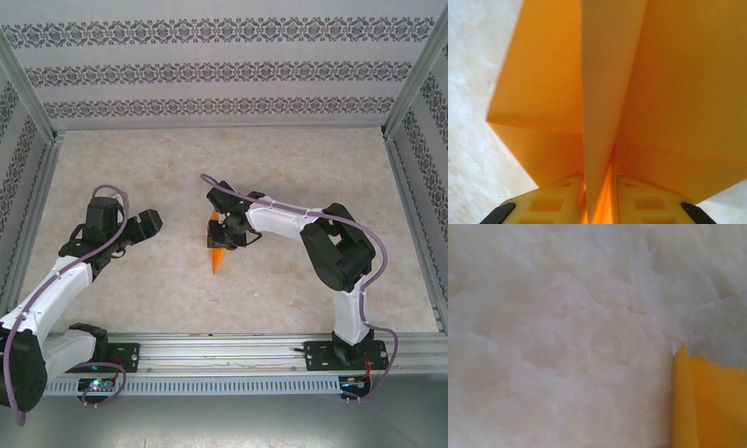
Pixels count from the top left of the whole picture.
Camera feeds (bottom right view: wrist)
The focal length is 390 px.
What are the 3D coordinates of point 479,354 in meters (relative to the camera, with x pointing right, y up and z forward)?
(-0.068, -0.010, 0.219)

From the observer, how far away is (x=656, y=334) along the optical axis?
1.047 ft

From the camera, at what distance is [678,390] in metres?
0.30

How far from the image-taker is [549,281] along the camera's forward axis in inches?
10.46

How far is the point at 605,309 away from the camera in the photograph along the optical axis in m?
0.29

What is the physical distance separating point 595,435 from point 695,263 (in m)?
0.20

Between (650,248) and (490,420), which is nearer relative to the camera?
(490,420)

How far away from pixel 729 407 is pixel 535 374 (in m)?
0.18

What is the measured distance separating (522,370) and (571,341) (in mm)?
44

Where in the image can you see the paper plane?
(715, 413)

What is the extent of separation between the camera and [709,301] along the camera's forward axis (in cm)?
37.7

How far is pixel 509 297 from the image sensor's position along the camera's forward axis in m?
0.24

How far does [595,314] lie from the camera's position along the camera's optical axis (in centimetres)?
28.4

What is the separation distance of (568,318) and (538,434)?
0.271 ft

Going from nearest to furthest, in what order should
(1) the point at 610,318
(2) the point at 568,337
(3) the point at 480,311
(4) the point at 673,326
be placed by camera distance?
(3) the point at 480,311 < (2) the point at 568,337 < (1) the point at 610,318 < (4) the point at 673,326

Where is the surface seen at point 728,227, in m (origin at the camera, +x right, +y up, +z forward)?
(0.134, 0.111, 0.432)

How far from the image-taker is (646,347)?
0.31 metres

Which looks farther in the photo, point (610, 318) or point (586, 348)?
point (610, 318)
